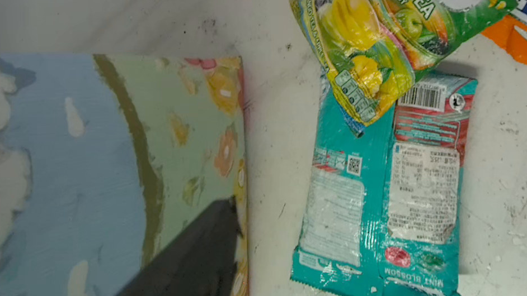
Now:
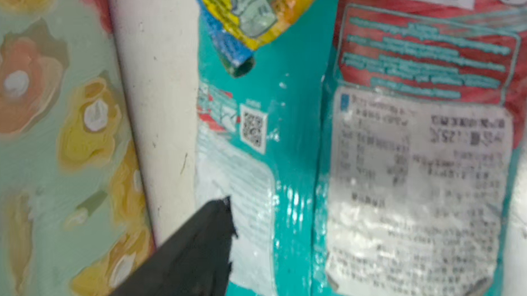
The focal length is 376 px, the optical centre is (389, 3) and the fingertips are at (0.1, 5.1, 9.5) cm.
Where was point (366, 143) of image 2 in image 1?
[405, 165]
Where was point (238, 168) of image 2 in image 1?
[344, 187]
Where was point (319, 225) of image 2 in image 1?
[385, 204]
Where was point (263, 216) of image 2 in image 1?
[357, 207]
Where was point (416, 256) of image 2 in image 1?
[425, 211]
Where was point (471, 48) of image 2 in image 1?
[443, 126]
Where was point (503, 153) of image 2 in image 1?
[456, 167]
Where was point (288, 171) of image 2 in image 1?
[371, 181]
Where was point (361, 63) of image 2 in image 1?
[403, 132]
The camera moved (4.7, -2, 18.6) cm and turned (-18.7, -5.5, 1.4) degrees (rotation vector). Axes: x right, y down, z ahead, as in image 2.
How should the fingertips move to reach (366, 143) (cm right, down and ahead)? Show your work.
In image 1: (405, 165)
Lens distortion: small, but non-square pixels can throw off triangulation
Depth by eye ≈ 10.4 cm
Right of the camera ≈ -0.6 cm
Down from the camera ≈ 3.6 cm
Offset = (right, down, depth) - fingertips = (-0.6, 3.6, 10.4) - (0.1, 5.1, 9.5) = (-0.7, -1.5, 0.9) cm
Would closing now pinch that exact spot? maybe
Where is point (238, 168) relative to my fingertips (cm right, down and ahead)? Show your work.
In image 1: (344, 187)
Lens distortion: small
Without the rotation = (344, 187) rotated by (18.7, 5.5, -1.4) degrees = (386, 51)
Disparity in x = 386 - 238 = 148 px
Pixels from centre = 386 - 389 = -3 px
Depth = (focal length * move right - pixels from centre * move ahead) / disparity = (376 * 4.7 - (-3) * 18.6) / 148 = (1767.2 - (-55.8)) / 148 = 1823 / 148 = 12.3 cm
Right of the camera ≈ -5.0 cm
Down from the camera ≈ 5.1 cm
Offset = (right, down, depth) - fingertips = (-5.0, 5.1, 12.3) - (0.1, 5.1, 9.5) = (-5.1, 0.0, 2.8) cm
Would closing now pinch that exact spot? no
